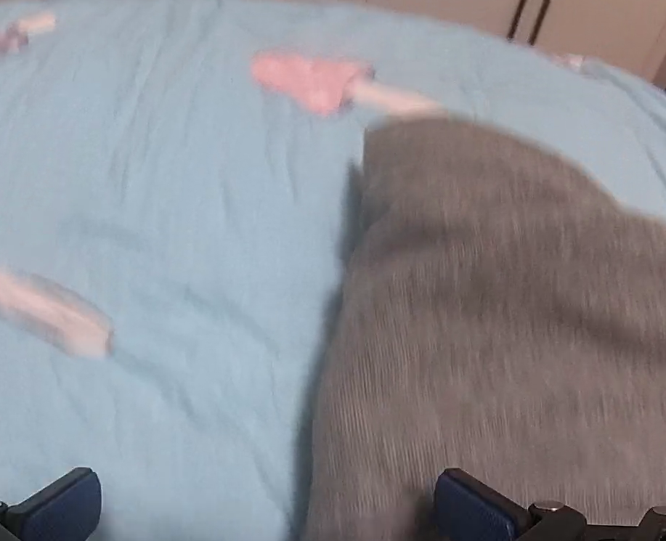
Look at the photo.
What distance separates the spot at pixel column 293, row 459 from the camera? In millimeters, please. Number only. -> 206
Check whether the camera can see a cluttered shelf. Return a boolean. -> False
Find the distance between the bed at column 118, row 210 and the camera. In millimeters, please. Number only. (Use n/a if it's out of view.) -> 277
